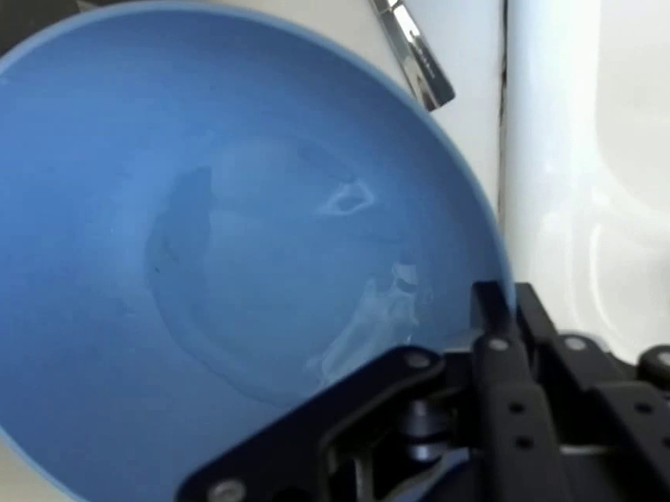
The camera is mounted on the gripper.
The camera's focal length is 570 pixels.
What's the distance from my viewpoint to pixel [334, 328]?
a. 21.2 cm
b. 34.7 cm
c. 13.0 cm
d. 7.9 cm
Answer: a
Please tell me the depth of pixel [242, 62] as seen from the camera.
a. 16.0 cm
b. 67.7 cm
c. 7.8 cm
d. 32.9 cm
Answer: a
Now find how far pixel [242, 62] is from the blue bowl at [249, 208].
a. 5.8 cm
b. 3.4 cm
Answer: a
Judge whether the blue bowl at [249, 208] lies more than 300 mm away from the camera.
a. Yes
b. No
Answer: b
